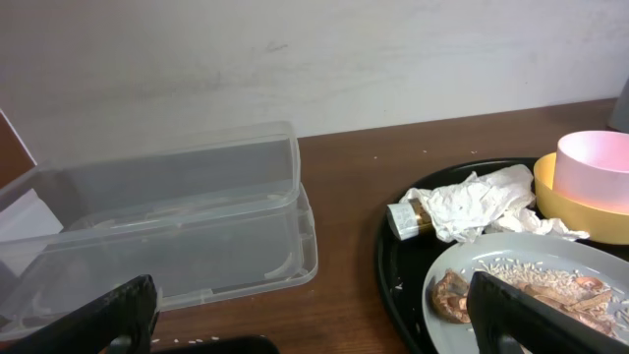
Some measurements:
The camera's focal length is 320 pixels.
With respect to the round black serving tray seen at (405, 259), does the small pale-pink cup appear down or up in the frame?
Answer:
Up.
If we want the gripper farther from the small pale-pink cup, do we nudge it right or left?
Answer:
Left.
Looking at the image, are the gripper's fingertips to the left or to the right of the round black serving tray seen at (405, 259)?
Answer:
Left.
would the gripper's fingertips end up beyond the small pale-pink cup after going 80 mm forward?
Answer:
No.
